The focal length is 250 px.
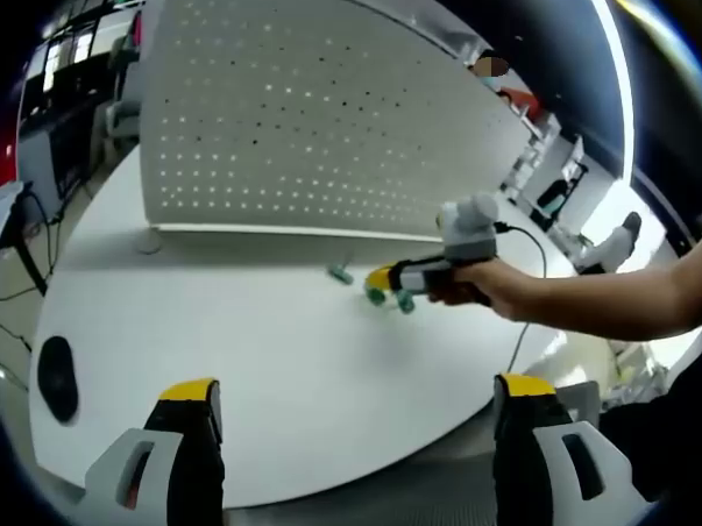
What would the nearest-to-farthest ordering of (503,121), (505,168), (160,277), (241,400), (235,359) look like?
(241,400) < (235,359) < (160,277) < (503,121) < (505,168)

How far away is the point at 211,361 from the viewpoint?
225 millimetres

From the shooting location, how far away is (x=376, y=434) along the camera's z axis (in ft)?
0.756

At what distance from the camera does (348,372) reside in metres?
0.279

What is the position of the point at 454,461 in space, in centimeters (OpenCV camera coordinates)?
(13.7, 26.4, 22.9)

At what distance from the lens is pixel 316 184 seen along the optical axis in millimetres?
371

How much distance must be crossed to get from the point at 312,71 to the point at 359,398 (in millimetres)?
398

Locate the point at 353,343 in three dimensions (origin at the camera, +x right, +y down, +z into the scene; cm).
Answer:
(0.3, 10.5, 31.1)

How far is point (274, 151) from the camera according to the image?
0.305 meters

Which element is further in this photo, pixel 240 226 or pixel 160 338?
pixel 240 226

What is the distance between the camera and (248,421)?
19.6 centimetres

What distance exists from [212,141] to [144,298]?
8.66 inches

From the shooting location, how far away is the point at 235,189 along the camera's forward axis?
32.4 cm

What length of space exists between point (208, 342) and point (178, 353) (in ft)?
0.132

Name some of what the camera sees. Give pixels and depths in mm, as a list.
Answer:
- white round table (212,329): 251 mm
- upright white perforated pegboard panel (305,108): 273 mm

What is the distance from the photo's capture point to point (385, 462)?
0.207m

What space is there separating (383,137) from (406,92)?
82 mm
